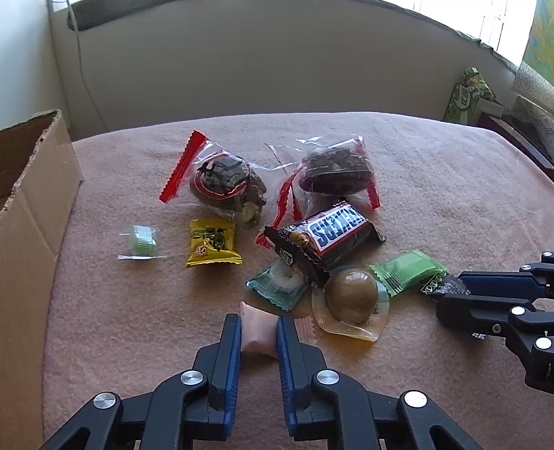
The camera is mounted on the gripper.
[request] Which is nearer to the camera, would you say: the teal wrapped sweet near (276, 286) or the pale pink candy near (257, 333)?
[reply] The pale pink candy.
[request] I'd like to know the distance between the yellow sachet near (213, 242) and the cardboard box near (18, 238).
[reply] Around 0.103 metres.
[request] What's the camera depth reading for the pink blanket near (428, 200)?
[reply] Around 0.214 metres.
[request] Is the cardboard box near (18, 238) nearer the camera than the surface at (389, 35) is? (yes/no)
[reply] Yes.
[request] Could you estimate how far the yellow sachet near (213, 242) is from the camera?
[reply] Around 0.151 metres.
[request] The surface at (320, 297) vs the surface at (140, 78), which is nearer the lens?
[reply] The surface at (320, 297).
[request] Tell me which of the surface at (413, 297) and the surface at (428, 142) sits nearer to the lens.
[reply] The surface at (413, 297).
